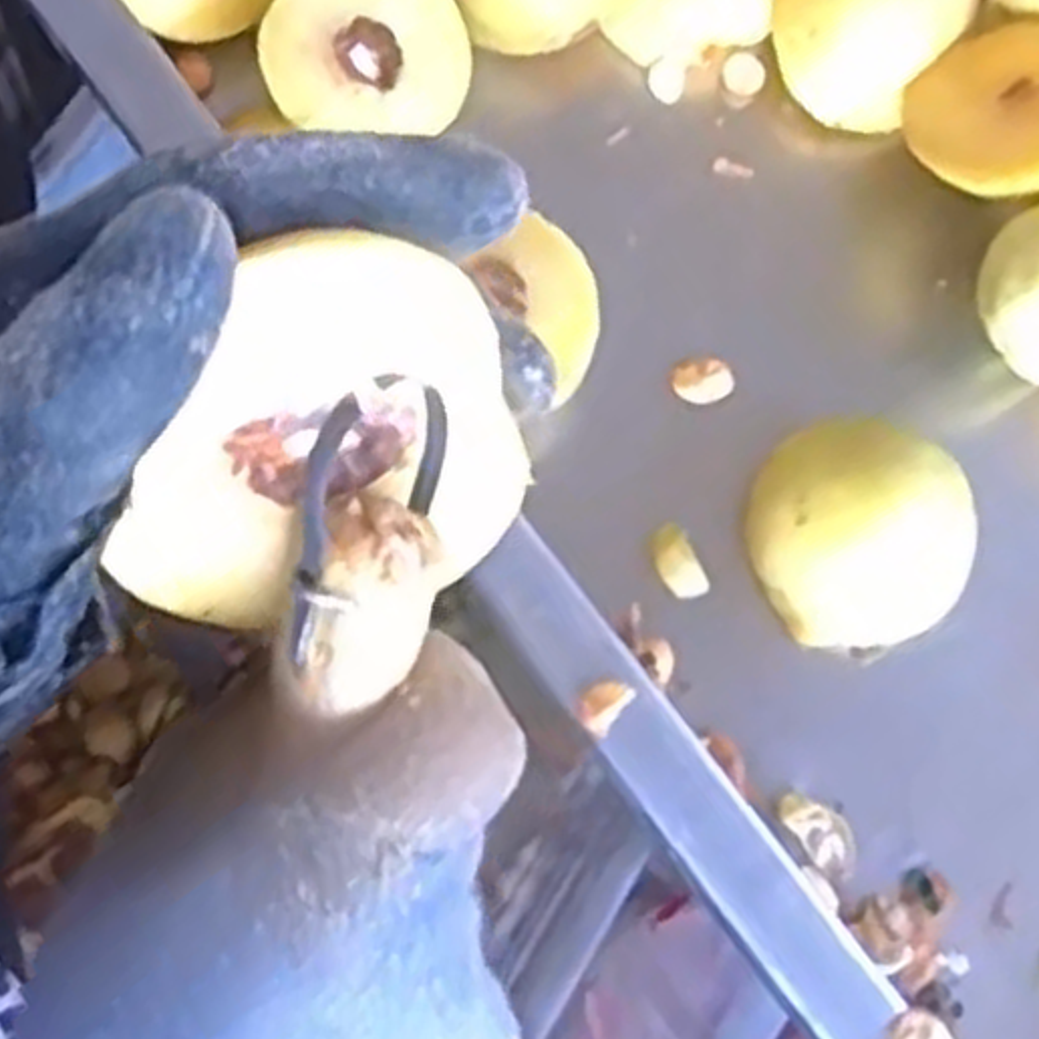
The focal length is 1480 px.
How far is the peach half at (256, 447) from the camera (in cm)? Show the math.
Opposite edges: (132, 477), (532, 477)
Real size ~ 6.4 cm
Apparent size = 532 - 132 = 400 px
Depth = focal length * real size / apparent size = 1480 * 6.4 / 400 = 23.7 cm
